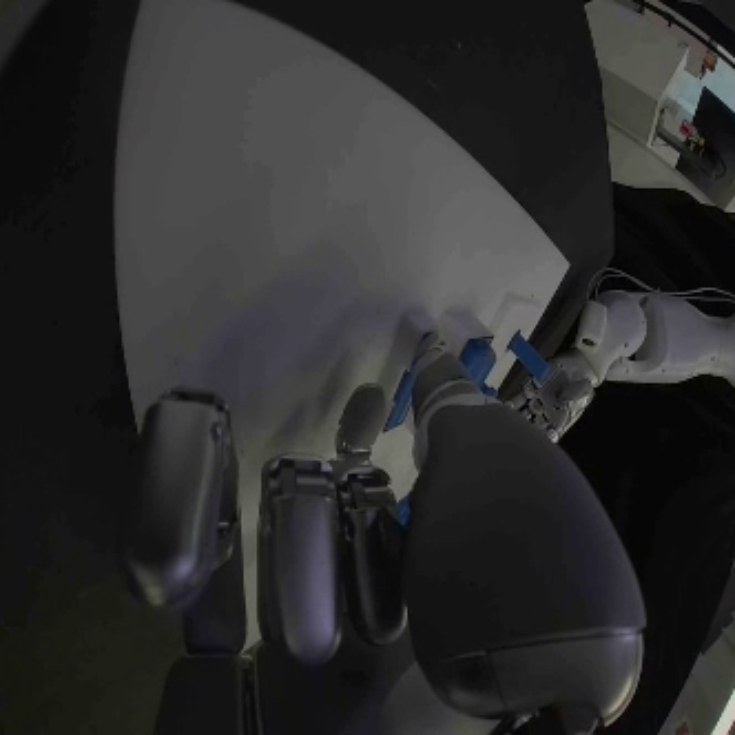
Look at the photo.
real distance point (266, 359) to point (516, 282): 0.19 meters
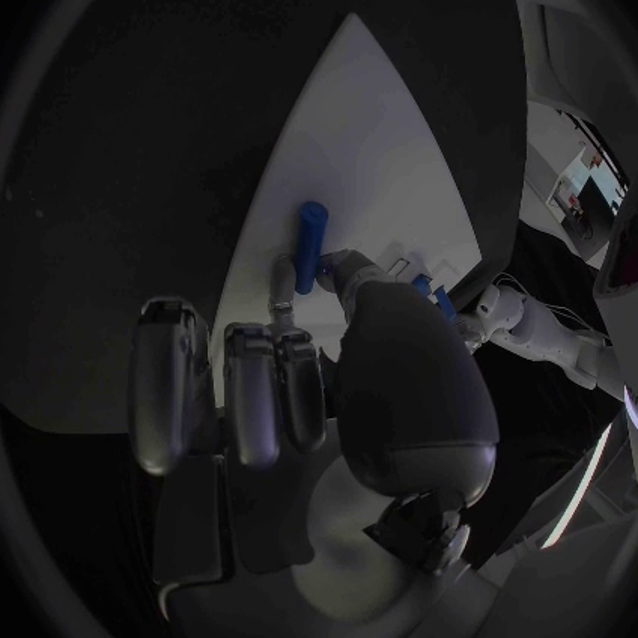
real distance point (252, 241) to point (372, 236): 0.08 meters
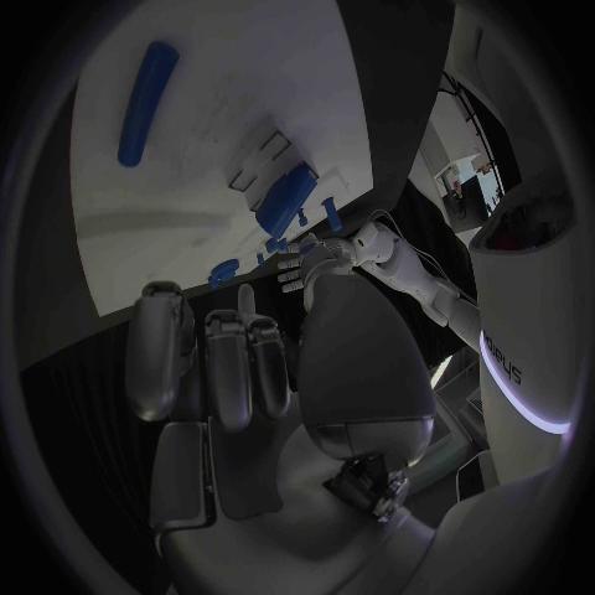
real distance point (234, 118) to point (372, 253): 0.39 meters
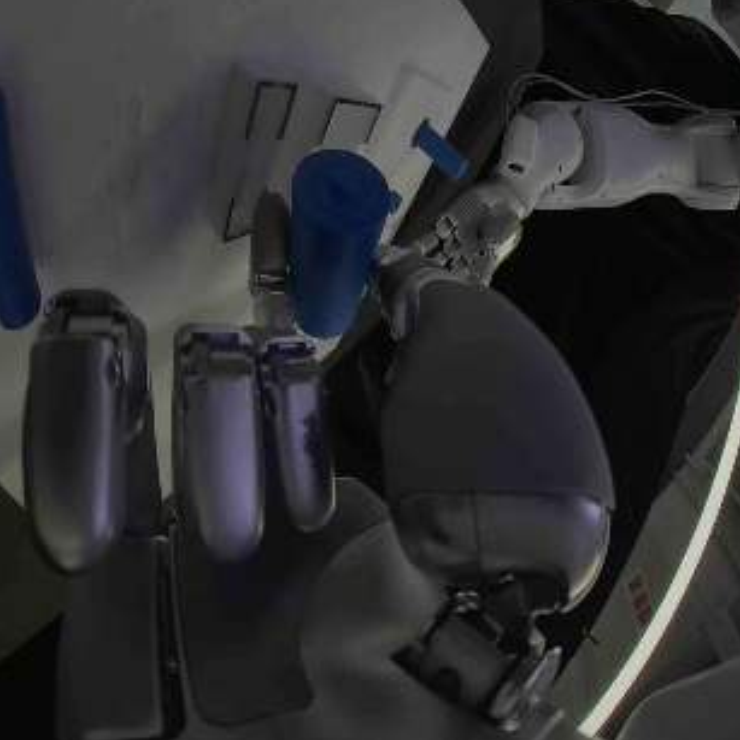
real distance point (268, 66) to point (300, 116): 0.02 meters
